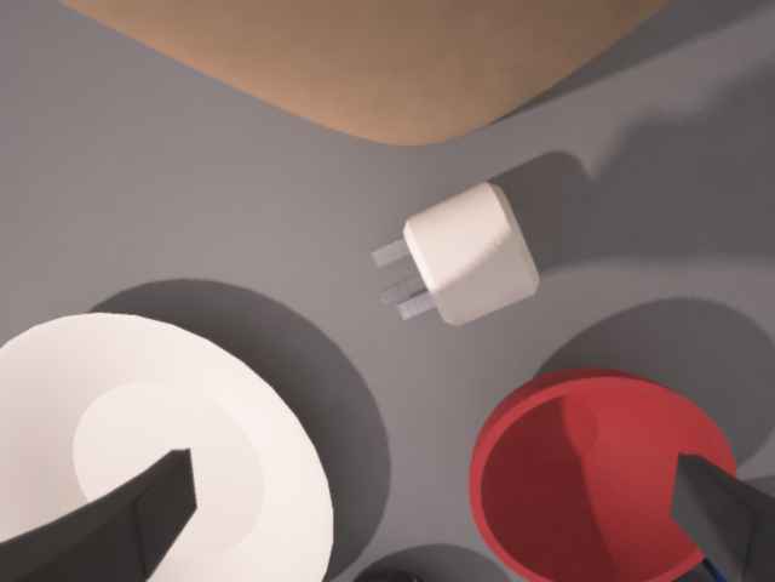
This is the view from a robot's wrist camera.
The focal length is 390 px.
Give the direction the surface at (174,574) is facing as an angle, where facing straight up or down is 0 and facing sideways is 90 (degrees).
26 deg
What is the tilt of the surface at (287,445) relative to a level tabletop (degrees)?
30 deg
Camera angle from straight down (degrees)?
14 deg
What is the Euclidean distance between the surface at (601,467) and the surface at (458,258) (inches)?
4.3in
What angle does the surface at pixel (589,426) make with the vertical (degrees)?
90 deg
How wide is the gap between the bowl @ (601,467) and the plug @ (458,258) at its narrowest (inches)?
1.0in
